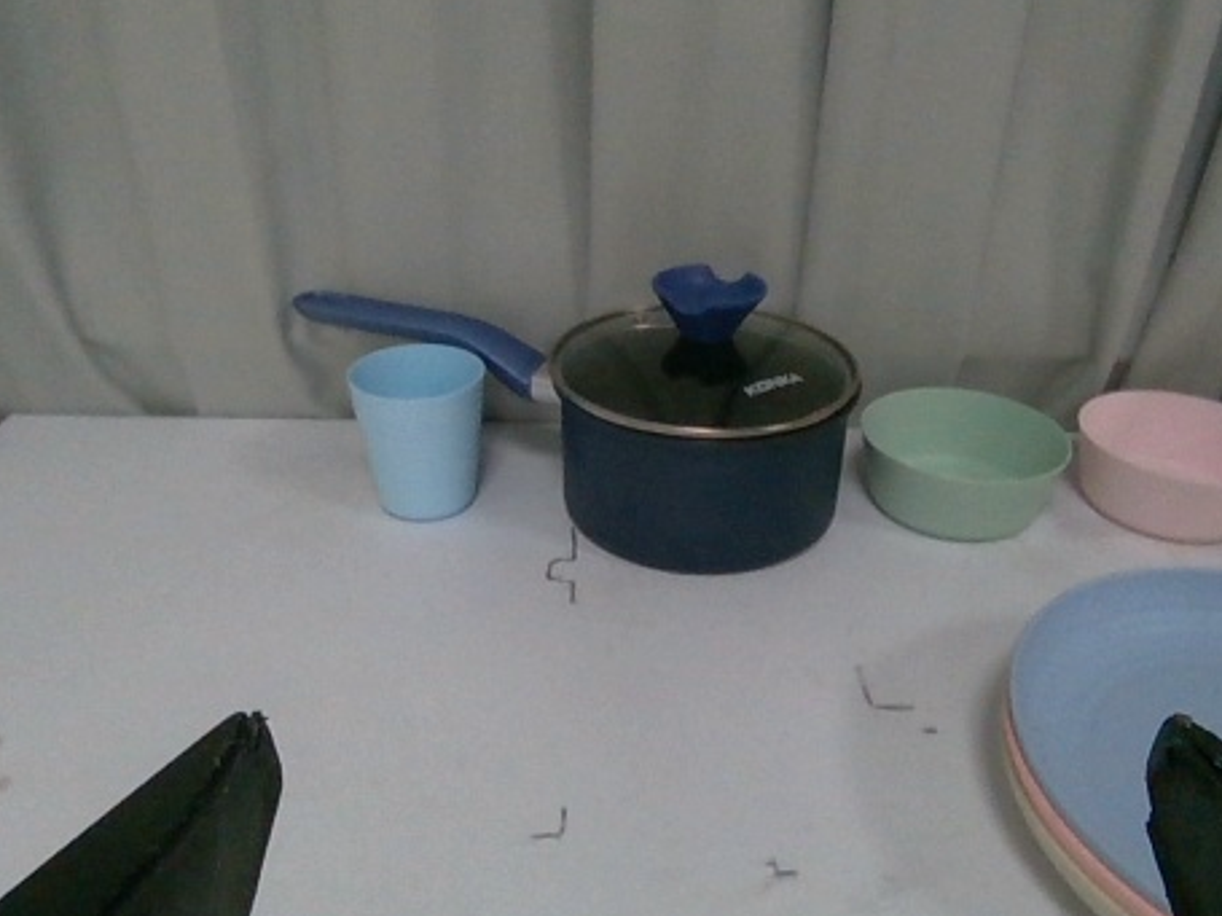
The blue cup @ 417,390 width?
It measures about 6.4 centimetres.

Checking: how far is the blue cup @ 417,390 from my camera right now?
The camera is 63.1 centimetres from the blue cup @ 417,390.

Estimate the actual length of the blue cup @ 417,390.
Somewhere around 10.2 centimetres.

